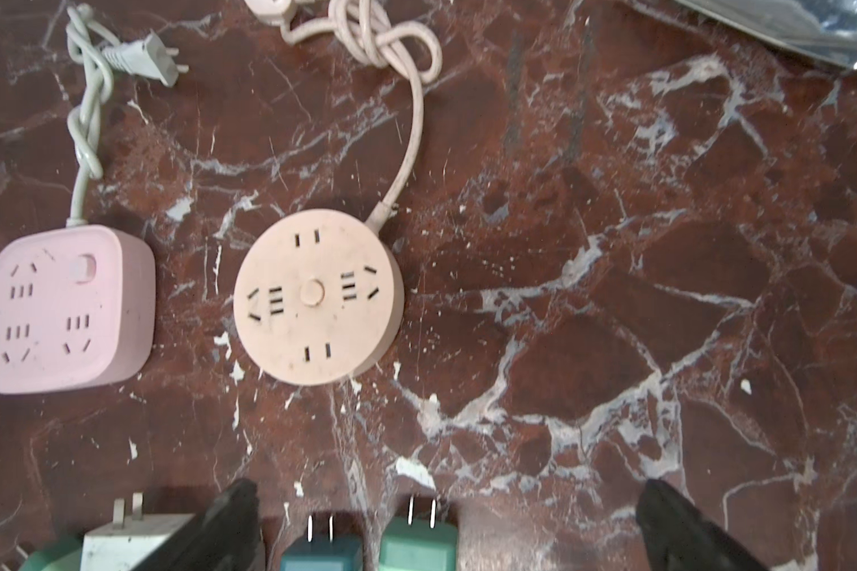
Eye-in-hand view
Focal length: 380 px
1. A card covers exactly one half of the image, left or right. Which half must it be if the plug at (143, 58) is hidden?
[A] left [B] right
A
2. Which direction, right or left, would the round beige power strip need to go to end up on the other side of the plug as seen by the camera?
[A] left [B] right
A
